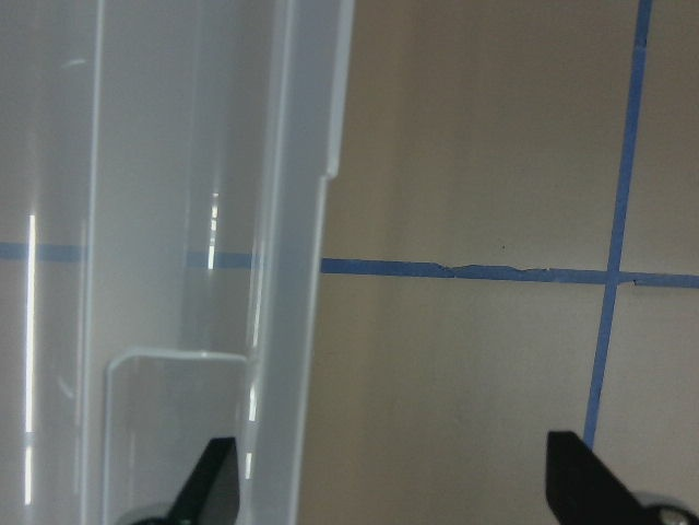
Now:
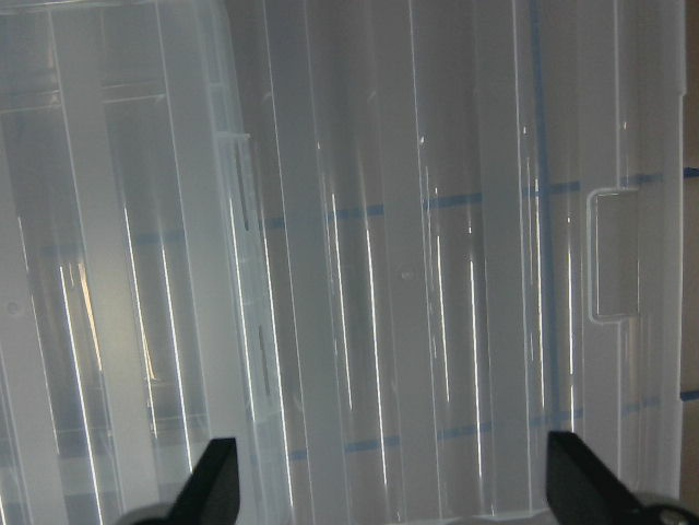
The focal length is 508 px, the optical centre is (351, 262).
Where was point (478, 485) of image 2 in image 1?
out of view
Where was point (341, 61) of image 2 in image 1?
out of view
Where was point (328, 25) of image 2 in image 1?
out of view
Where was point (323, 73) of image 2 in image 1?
out of view
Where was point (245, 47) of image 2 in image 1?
out of view
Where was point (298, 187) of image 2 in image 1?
out of view
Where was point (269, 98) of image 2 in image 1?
out of view
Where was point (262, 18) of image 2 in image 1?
out of view
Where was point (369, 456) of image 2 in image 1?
out of view
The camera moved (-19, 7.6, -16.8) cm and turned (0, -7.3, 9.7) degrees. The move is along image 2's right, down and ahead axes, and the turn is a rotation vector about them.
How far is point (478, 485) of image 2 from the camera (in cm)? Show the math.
Match in image 1: out of view, so can't triangulate
Estimated depth: about 54.8 cm
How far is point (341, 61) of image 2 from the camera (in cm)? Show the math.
Match in image 1: out of view, so can't triangulate
Estimated depth: about 47.3 cm
